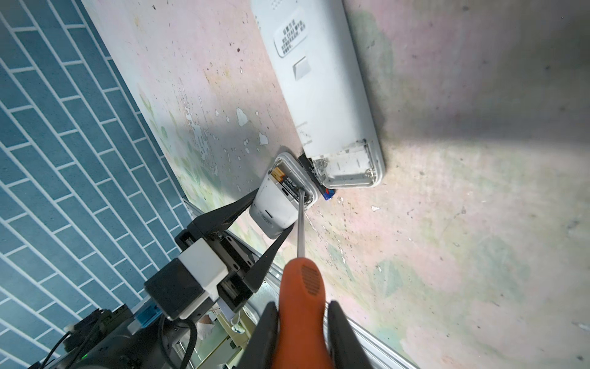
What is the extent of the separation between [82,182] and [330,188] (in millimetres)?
686

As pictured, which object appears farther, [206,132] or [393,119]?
[206,132]

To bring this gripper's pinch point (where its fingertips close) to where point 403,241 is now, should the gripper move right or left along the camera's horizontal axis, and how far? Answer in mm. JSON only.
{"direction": "right", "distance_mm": 78}

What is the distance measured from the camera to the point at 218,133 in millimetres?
284

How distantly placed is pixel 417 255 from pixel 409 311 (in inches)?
2.69

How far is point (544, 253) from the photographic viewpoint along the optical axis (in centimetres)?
10.0

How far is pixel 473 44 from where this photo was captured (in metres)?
0.08

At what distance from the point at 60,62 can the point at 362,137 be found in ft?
2.35

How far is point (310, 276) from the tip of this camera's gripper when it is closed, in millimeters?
17

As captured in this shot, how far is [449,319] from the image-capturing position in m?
0.16

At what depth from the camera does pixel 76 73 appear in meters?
0.49

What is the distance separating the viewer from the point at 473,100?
0.09 meters

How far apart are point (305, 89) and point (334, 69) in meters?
0.02

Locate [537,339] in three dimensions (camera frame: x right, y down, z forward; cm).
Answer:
(14.0, 8.0, 12.2)

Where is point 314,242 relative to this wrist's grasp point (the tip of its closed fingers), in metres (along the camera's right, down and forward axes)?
(0.018, 0.004, 0.151)

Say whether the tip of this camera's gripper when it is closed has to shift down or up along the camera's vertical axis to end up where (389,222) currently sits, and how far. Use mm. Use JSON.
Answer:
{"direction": "up", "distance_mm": 30}

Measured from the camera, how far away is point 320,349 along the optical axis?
0.229 ft

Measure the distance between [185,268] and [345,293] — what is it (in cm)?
18.5

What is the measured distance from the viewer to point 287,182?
200 mm

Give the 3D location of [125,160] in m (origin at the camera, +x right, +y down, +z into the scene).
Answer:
(-0.491, -0.087, 0.583)

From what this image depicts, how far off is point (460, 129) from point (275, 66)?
112mm

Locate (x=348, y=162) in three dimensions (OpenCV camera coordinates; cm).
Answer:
(3.5, -2.0, 15.0)

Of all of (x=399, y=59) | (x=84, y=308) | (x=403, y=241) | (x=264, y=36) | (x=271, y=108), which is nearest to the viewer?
(x=399, y=59)

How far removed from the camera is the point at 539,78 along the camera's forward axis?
77 mm

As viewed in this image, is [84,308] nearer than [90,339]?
No

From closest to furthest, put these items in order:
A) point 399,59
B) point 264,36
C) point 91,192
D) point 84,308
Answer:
1. point 399,59
2. point 264,36
3. point 91,192
4. point 84,308

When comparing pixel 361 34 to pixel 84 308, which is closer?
pixel 361 34
